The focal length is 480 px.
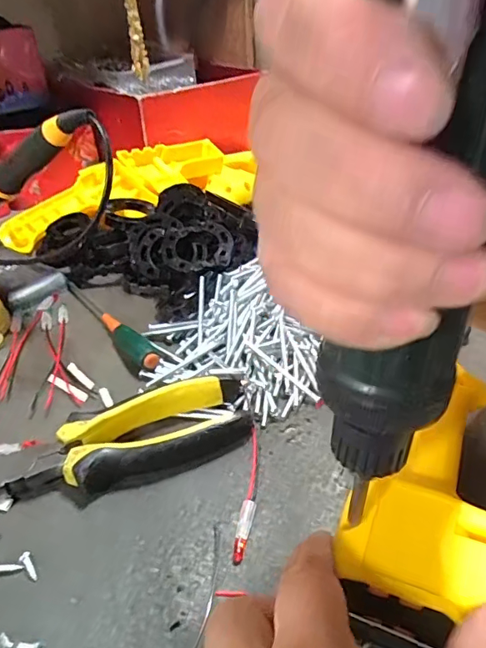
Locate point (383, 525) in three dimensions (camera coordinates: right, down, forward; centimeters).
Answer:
(5.8, 8.1, 18.7)

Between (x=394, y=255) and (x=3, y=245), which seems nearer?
(x=394, y=255)

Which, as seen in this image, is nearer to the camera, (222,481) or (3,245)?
(222,481)

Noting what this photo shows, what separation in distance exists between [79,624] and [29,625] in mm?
21

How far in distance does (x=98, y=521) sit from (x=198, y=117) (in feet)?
1.80

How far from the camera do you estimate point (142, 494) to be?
10.45 inches

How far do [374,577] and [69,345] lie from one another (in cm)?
27.6

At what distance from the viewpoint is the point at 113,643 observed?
0.21 meters

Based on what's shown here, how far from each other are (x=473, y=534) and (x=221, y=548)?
119mm

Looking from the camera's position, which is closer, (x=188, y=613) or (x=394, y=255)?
(x=394, y=255)

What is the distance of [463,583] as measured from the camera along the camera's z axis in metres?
0.17

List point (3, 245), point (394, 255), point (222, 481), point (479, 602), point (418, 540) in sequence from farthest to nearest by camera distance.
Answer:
point (3, 245) → point (222, 481) → point (418, 540) → point (479, 602) → point (394, 255)

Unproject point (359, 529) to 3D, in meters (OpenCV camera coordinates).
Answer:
(0.048, 0.083, 0.187)

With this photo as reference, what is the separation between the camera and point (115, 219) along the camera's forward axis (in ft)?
1.58

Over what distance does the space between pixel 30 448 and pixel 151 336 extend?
0.397 feet

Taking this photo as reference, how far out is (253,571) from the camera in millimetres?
227

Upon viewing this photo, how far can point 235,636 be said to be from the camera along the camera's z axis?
0.16 m

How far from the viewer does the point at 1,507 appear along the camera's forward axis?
0.27m

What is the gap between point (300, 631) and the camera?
0.14 metres

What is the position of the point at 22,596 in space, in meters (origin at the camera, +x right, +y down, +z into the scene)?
(-0.094, 0.121, 0.227)

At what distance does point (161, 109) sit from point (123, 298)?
316 millimetres

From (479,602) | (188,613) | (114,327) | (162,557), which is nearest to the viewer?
(479,602)

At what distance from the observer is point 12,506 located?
267 mm
